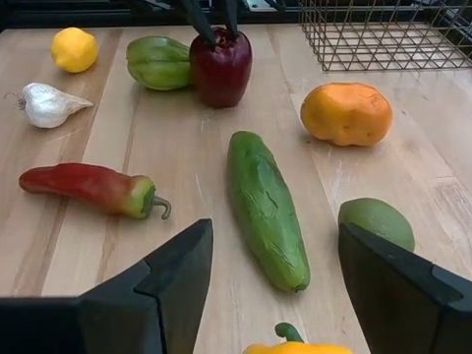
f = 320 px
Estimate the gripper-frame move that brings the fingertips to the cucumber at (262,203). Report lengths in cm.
0.2 centimetres left, 4.7 centimetres down, 12.7 centimetres forward
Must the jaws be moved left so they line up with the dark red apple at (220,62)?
Yes
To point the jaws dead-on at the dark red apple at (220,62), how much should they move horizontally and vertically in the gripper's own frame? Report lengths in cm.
4.2 centimetres left, 5.3 centimetres up
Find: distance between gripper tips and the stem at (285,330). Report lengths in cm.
10.3 centimetres
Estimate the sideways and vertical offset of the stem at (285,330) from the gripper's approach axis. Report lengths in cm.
1.0 centimetres right, 9.1 centimetres down
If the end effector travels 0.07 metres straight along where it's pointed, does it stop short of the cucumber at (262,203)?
Yes
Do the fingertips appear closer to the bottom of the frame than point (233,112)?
Yes
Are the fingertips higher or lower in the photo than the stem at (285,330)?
Higher
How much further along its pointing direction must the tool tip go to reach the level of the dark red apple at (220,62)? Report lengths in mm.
253 millimetres
